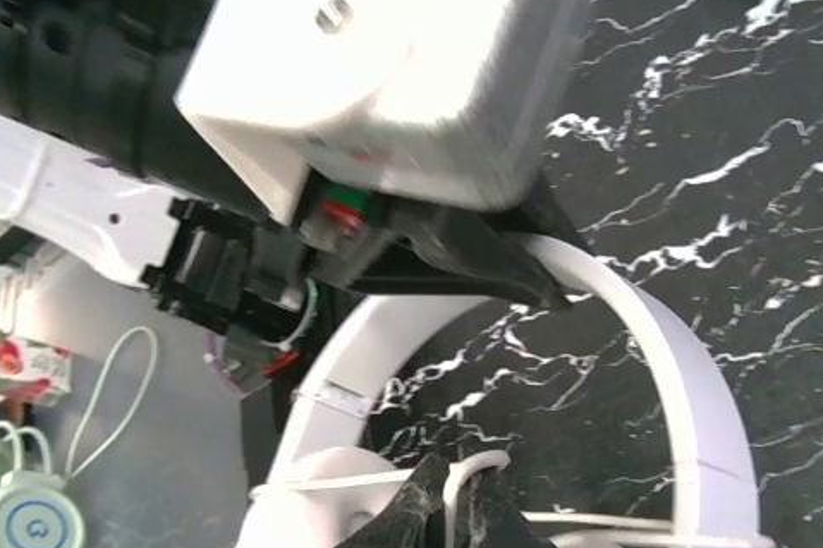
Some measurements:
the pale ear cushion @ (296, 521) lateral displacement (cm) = left: 5.6
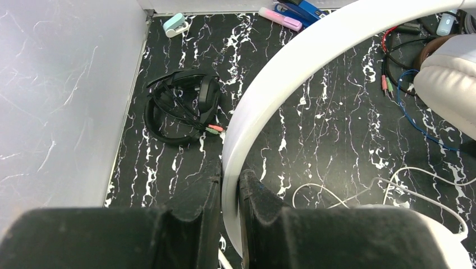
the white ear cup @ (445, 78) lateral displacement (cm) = right: 10.0
